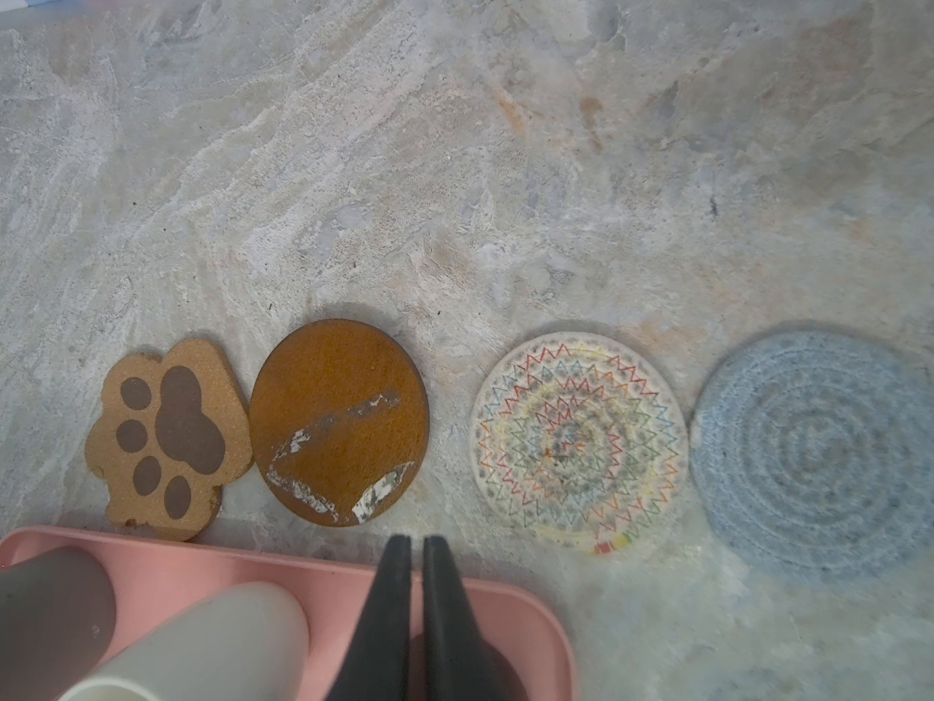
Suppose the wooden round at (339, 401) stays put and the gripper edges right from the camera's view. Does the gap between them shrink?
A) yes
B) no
B) no
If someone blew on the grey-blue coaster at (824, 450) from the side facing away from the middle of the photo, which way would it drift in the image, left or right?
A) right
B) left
B) left
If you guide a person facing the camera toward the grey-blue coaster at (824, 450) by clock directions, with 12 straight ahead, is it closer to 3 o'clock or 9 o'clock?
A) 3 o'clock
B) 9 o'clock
B) 9 o'clock
